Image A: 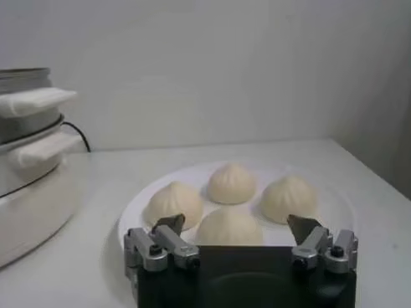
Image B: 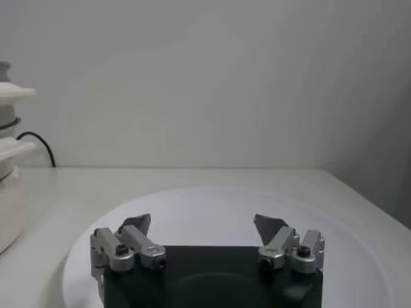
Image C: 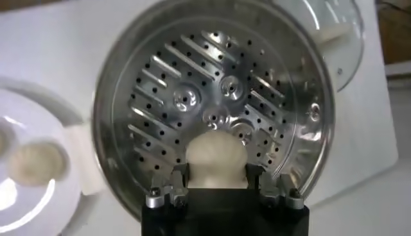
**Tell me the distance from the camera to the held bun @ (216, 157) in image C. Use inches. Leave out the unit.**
9.2

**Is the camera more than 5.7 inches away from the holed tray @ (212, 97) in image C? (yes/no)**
yes

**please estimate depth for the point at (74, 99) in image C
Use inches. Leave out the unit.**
15.7

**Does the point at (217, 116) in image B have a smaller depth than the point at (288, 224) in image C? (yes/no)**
no

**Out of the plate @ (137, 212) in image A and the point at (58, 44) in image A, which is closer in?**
plate @ (137, 212) in image A

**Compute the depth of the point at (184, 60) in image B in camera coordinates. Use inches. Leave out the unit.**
22.9

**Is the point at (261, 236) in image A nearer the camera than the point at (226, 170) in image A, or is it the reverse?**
point at (261, 236) in image A

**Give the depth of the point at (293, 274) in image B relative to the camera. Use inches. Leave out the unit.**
5.7

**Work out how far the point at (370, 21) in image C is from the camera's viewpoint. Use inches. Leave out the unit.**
22.1

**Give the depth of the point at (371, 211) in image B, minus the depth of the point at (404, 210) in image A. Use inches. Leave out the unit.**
2.6

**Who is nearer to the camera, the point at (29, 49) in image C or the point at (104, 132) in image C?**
point at (104, 132) in image C

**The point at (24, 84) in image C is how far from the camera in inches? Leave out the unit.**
14.8

